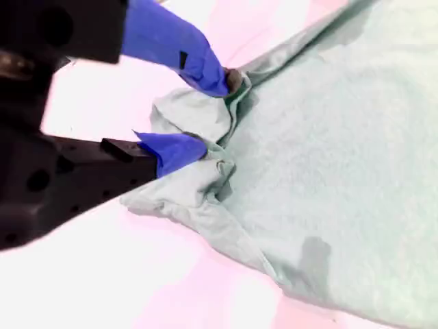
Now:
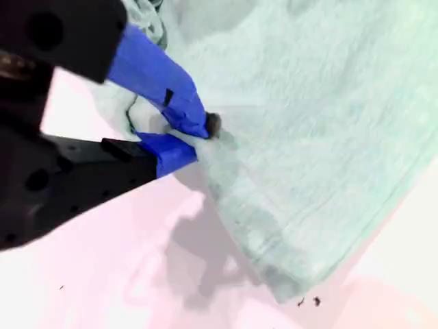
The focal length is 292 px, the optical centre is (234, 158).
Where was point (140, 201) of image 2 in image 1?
[249, 290]
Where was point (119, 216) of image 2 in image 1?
[229, 311]
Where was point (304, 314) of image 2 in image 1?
out of view
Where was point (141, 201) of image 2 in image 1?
[250, 289]
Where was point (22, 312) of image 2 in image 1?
out of view
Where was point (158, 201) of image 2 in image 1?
[270, 285]
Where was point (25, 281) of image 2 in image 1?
out of view
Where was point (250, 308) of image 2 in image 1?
out of view
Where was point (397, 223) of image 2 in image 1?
out of view
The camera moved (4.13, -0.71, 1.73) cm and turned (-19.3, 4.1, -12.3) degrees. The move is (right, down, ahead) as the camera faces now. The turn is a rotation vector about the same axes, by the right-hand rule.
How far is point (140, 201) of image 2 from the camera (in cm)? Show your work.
Same point in image 1: (249, 290)
Lens distortion: too large to triangulate
Estimated depth: about 18.2 cm
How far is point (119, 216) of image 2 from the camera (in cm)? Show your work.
Same point in image 1: (229, 311)
Lens distortion: too large to triangulate
Estimated depth: about 19.1 cm
